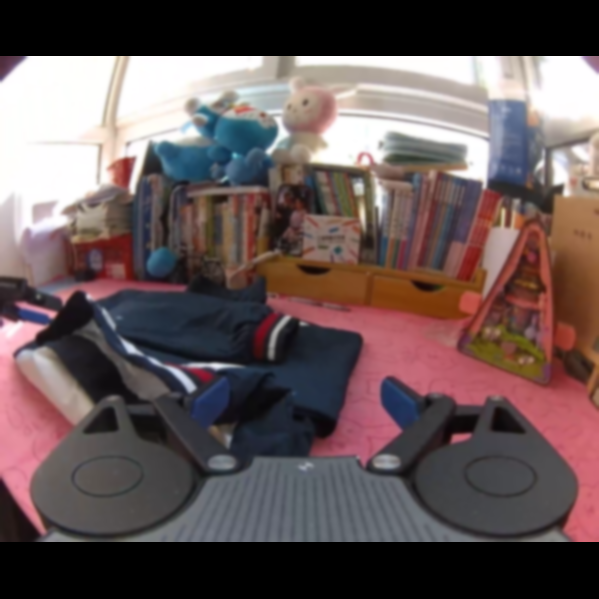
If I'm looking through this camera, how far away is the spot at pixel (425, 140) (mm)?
~512 mm.
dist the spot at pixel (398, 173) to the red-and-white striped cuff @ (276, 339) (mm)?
~448 mm.
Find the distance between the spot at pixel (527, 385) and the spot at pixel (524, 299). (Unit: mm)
~131 mm.
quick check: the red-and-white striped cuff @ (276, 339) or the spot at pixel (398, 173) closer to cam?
The red-and-white striped cuff @ (276, 339).
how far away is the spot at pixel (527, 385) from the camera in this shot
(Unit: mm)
~322 mm.
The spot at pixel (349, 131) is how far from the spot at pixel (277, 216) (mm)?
~309 mm.
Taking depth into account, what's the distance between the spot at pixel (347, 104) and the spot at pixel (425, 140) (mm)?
~246 mm.
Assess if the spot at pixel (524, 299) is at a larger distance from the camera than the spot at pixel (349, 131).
No.
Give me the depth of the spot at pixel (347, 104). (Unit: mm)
~594 mm.
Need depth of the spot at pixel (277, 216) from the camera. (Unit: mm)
~609 mm.
